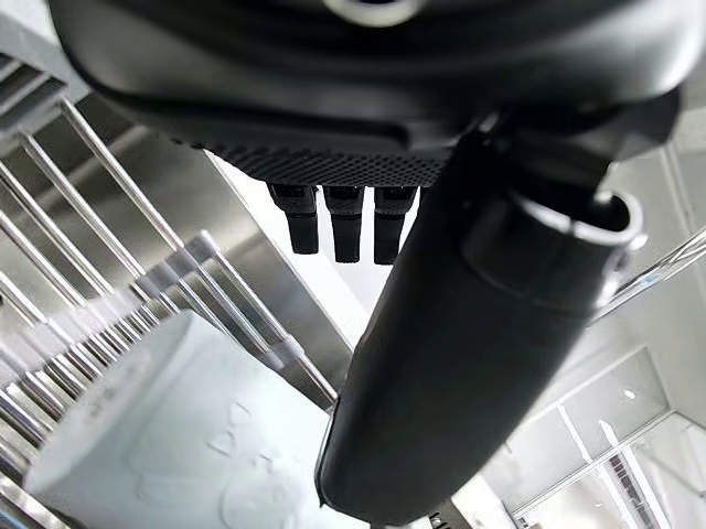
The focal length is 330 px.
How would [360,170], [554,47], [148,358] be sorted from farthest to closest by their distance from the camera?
[148,358] → [360,170] → [554,47]

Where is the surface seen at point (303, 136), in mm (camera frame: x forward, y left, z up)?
(54, 11, 24)

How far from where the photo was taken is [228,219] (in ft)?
1.106

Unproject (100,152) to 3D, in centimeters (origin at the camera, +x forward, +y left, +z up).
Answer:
(20.8, 17.1, 8.2)

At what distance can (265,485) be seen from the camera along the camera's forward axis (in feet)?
0.370

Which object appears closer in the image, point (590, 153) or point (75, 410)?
point (590, 153)

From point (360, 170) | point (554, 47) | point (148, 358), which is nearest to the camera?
point (554, 47)

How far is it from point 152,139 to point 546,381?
1.243 feet

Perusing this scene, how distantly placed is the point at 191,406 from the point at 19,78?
0.192 metres

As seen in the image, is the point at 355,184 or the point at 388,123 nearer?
the point at 388,123

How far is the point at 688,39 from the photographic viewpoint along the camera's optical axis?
43mm

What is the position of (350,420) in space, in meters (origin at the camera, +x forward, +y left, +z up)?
(0.065, 0.004, -0.028)

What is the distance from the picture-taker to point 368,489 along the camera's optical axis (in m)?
0.068

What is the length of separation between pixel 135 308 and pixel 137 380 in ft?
0.447

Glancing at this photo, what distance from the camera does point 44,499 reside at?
0.275 ft

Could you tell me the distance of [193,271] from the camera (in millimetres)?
227

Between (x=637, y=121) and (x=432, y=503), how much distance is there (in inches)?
3.39

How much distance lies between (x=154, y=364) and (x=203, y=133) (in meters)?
0.081

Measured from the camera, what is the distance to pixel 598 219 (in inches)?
1.97

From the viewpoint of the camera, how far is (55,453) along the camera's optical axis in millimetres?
96

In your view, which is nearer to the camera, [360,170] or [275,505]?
[360,170]

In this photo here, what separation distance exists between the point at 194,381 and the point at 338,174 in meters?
0.082

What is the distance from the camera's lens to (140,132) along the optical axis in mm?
304
